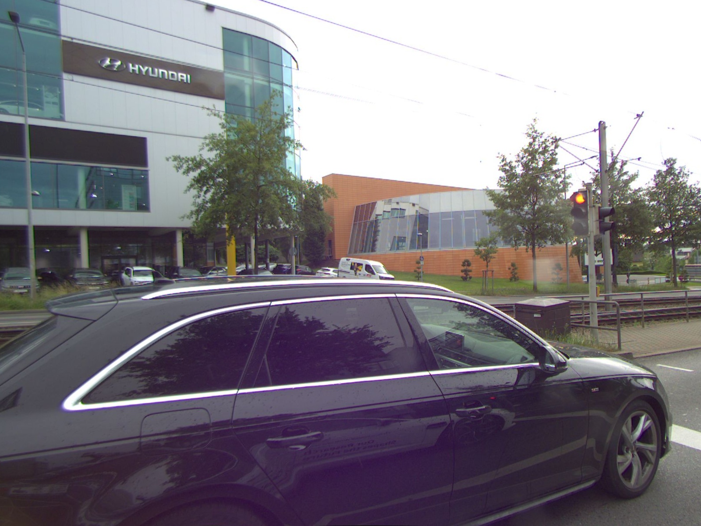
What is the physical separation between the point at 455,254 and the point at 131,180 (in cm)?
3578

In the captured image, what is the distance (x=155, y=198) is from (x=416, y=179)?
48.7m

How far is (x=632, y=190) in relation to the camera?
4094 centimetres

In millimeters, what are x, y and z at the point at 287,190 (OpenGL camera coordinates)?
(-3553, 3938, -24623)

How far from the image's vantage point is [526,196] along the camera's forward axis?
35.1m

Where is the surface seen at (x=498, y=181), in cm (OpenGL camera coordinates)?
(1245, 656, -3569)

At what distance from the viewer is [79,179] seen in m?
30.0

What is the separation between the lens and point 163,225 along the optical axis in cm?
3496

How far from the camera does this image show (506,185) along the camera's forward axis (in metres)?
35.4

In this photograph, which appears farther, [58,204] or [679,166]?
[679,166]

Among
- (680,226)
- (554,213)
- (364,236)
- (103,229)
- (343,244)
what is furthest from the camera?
(364,236)

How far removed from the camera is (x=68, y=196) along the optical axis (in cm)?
2967

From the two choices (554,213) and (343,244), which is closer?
(554,213)

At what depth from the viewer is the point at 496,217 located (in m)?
39.0

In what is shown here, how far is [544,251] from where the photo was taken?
53106mm

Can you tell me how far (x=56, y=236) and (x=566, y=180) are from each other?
48202 mm

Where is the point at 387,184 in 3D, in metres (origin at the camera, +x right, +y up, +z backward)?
(5.97, 12.07, -69.13)

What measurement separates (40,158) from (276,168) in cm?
1679

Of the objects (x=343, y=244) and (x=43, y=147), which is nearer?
(x=43, y=147)

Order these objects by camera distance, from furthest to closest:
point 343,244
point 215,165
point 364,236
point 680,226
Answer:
1. point 364,236
2. point 343,244
3. point 680,226
4. point 215,165

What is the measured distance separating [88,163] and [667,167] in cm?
5652

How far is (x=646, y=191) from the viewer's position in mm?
48875

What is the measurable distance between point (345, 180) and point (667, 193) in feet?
133
